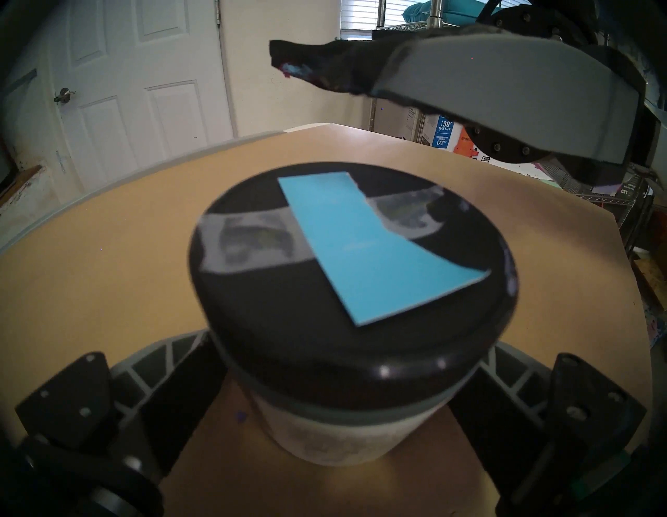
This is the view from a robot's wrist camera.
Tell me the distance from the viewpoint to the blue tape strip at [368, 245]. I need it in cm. About 5.0 cm.
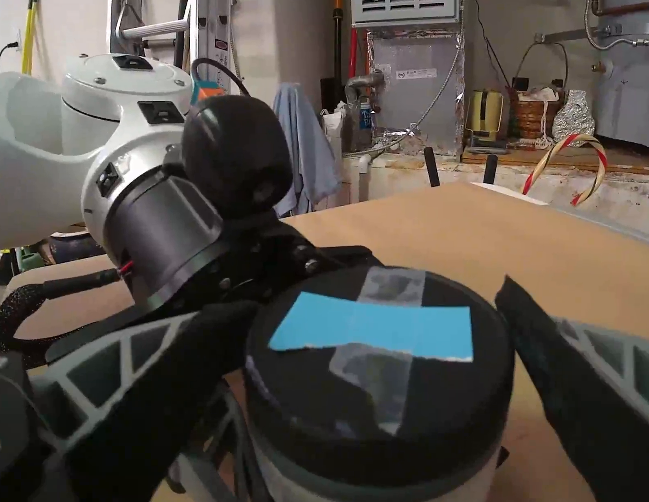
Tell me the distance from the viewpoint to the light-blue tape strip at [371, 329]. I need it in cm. About 10.1 cm.
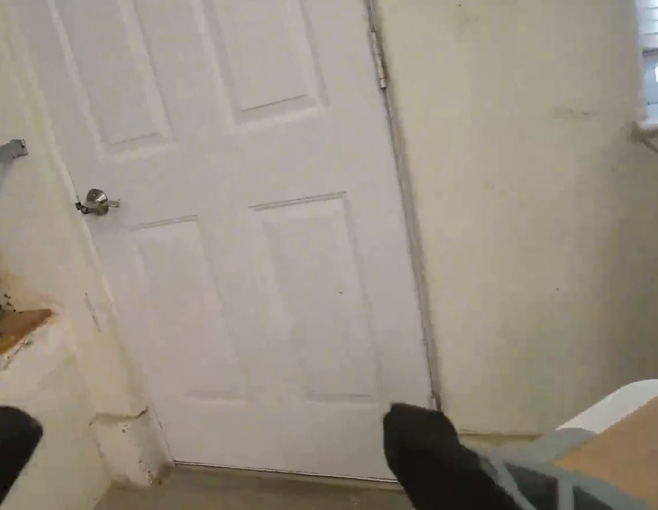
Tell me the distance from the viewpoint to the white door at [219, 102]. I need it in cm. About 118.5 cm.
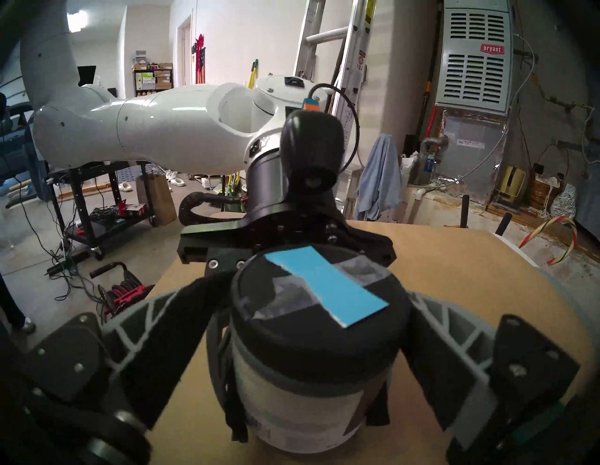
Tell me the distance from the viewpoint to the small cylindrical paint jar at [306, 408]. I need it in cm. About 7.2 cm.
